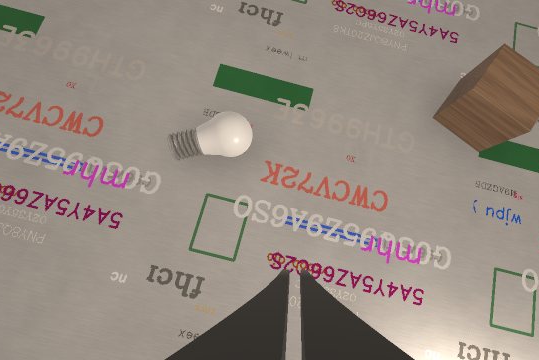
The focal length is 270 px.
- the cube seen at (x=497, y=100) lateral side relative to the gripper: right
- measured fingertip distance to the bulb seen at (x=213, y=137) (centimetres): 15.6
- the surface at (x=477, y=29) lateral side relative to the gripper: right
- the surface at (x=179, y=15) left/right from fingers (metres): left 0.131
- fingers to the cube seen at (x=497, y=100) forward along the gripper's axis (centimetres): 12.2
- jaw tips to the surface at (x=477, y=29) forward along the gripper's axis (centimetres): 21.7
